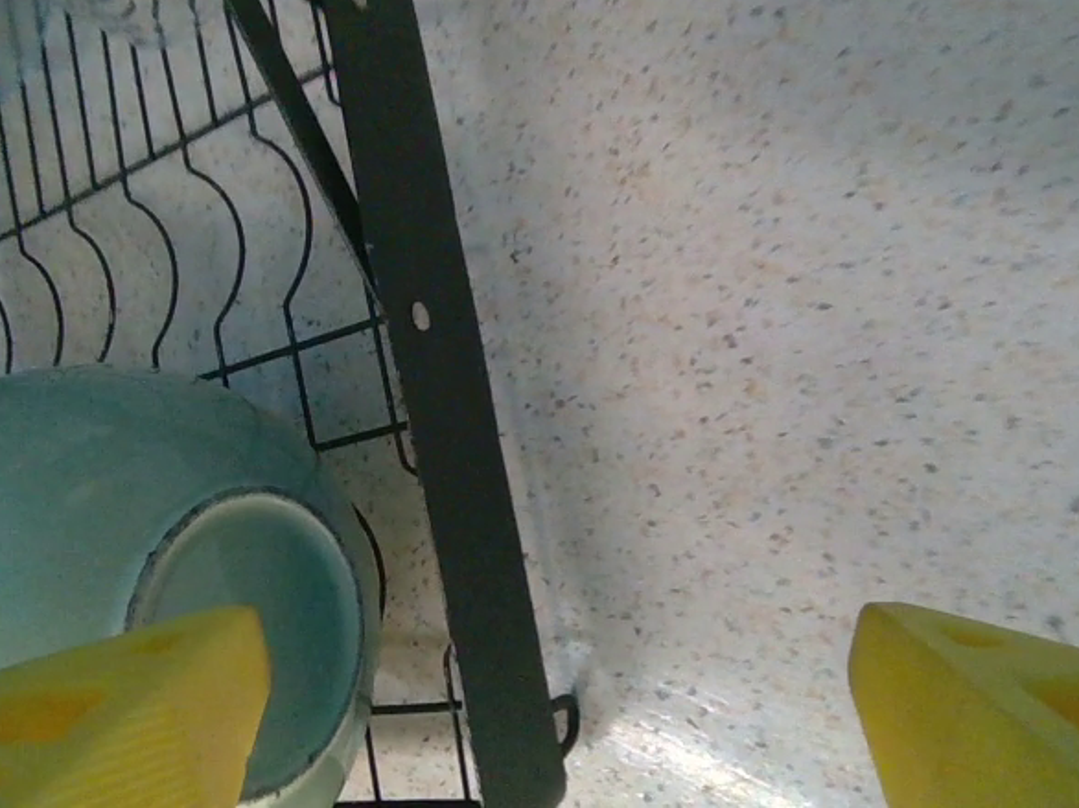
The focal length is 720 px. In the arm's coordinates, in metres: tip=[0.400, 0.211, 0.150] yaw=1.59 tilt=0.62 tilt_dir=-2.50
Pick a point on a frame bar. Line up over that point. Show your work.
Frame bar: pixel (417, 293)
Spot straight below the gripper: (727, 499)
Offset right in the image ≈ -0.072 m
Offset up in the image ≈ 0.059 m
Image right, in the arm's axes = (cos(yaw), sin(yaw)) = (cos(1.59), sin(1.59)) = (-0.019, 1.000)
Image up, in the arm's axes = (-sin(yaw), cos(yaw)) = (-1.000, -0.019)
Move = offset right × image right + offset up × image up = -0.072 × (-0.019, 1.000) + 0.059 × (-1.000, -0.019) = (-0.058, -0.073) m
Goal = tip + move = (0.400, 0.211) + (-0.058, -0.073) = (0.342, 0.138) m
Length of the move = √((-0.058)² + (-0.073)²) = 0.093 m
Lined up already (within 0.02 m)? 0.093 ≥ 0.02, so no
